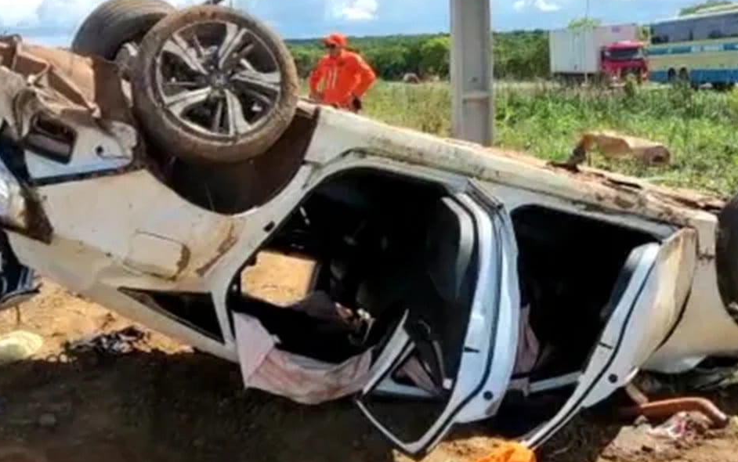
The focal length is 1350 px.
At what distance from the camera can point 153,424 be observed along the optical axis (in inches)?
229

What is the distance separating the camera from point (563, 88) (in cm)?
2575

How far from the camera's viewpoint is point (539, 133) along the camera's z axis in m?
18.8

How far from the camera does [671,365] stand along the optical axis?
6053 mm

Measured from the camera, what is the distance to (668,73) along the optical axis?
46775 millimetres

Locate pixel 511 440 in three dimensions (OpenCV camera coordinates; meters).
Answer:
(0.58, 0.86, 5.52)

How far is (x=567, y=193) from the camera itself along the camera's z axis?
18.2ft

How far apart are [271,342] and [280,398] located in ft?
1.91

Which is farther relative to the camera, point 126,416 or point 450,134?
point 450,134

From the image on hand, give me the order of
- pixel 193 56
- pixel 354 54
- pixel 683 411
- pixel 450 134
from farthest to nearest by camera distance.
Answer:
pixel 450 134 → pixel 354 54 → pixel 683 411 → pixel 193 56

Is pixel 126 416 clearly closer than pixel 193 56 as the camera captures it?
No

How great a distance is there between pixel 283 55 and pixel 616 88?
2180cm

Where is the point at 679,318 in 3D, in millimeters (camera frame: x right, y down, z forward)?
(1345, 378, 5852)

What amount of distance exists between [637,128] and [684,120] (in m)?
2.27

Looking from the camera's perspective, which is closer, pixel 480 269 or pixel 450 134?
pixel 480 269

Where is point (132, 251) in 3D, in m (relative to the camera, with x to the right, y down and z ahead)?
(-0.88, 0.08, 4.97)

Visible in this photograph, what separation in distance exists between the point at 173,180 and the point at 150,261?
1.16 ft

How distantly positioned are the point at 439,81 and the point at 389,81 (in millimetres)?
6720

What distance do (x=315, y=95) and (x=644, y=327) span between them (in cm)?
801

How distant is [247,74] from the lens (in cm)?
495

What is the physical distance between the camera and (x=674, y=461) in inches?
212

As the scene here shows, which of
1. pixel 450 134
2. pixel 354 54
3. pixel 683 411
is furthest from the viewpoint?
pixel 450 134

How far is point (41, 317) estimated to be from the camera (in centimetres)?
769
